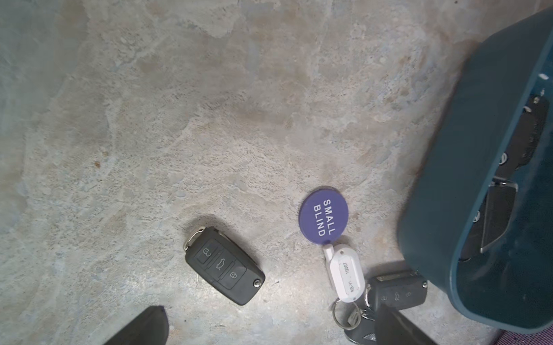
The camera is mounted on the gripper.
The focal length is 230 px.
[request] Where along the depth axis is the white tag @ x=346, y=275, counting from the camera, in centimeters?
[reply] 20.1cm, roughly.
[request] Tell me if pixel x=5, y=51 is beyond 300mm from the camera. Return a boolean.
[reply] False
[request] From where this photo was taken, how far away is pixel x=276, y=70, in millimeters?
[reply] Roughly 176mm.
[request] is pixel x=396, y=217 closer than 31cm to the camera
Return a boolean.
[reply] True
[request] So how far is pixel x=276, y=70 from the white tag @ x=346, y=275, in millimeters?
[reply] Roughly 173mm.
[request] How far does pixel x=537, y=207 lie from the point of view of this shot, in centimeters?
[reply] Depth: 24.4cm.
